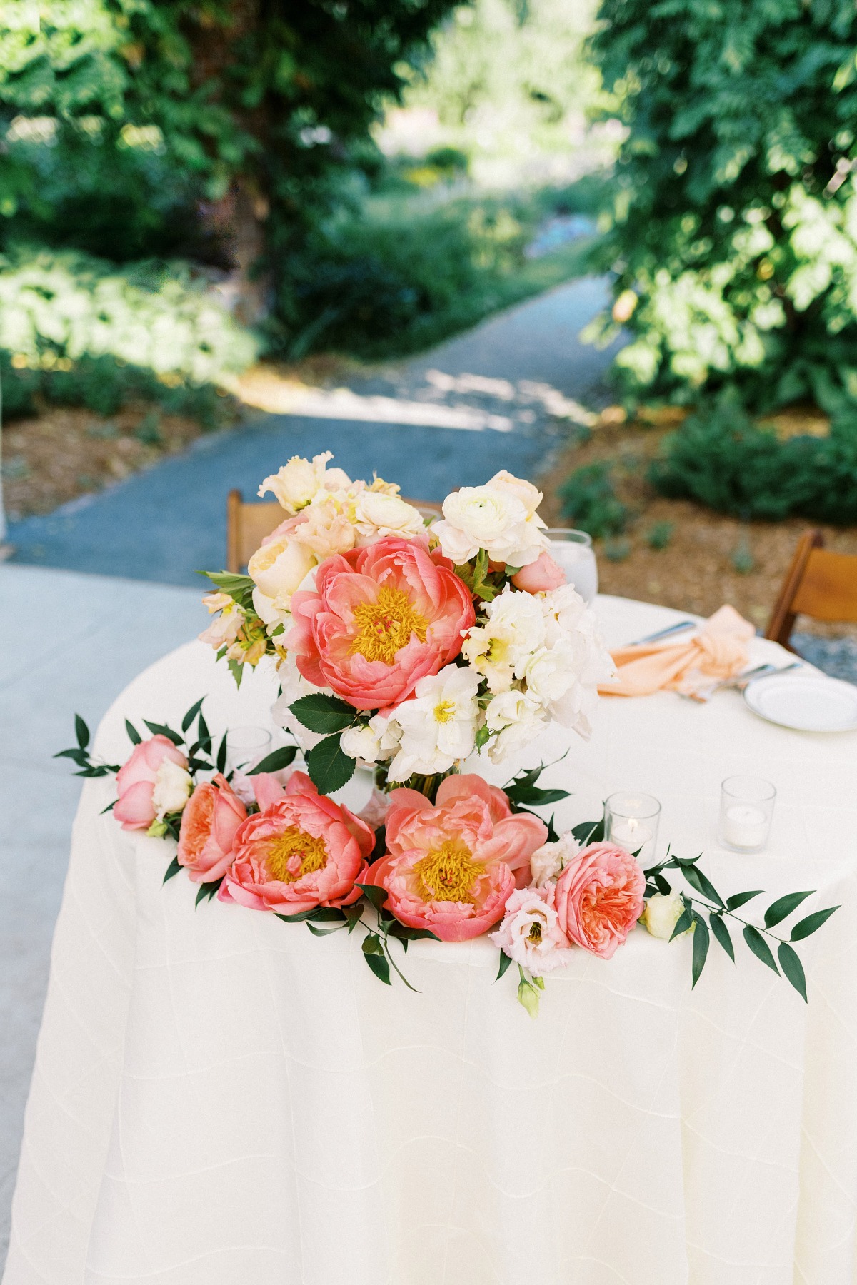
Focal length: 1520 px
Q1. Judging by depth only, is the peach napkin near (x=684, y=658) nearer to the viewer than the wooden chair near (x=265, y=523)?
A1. yep

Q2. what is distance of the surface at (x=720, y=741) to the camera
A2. Depth: 1.81 metres.

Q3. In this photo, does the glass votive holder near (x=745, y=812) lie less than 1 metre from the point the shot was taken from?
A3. nope

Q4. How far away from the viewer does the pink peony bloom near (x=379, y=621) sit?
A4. Depth: 1.33 metres.

